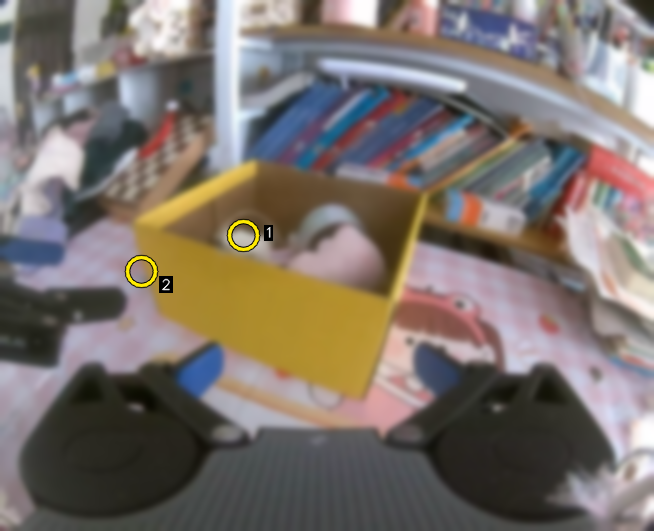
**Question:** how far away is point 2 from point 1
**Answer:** 18.4cm

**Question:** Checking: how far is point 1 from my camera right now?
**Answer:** 30.2cm

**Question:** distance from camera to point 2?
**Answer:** 37.1cm

